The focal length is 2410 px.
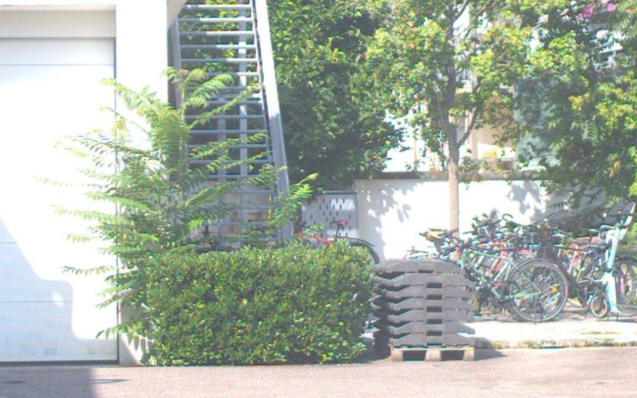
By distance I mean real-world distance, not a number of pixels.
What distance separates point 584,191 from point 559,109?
11.3 feet

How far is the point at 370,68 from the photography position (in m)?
35.9

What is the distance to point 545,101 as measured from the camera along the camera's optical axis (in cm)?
3413

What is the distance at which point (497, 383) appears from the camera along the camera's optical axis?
70.0 ft

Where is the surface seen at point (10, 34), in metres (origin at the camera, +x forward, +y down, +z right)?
(24.89, -1.68, -3.18)

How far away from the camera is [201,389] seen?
20099 mm

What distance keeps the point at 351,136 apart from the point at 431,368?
41.0 ft

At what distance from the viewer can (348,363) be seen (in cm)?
2279

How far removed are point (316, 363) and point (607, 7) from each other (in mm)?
13621

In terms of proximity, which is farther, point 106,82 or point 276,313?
point 106,82

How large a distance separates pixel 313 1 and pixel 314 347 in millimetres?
13720

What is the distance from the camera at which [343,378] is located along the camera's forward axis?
2154 cm

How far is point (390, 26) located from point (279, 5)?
1847 mm

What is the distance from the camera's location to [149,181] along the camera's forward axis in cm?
2399

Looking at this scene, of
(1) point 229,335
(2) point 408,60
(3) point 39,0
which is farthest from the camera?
(2) point 408,60

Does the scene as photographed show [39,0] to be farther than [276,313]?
Yes

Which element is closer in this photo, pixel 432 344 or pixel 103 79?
pixel 432 344

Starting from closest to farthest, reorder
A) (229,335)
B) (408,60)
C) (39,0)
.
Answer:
1. (229,335)
2. (39,0)
3. (408,60)

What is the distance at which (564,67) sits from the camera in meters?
30.6

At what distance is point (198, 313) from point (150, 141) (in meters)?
2.56

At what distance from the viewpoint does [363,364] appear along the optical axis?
22812 mm

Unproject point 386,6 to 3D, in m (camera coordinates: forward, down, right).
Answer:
(35.71, -2.82, 1.00)

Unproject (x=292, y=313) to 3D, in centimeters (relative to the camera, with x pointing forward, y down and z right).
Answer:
(2244, 106, -24)
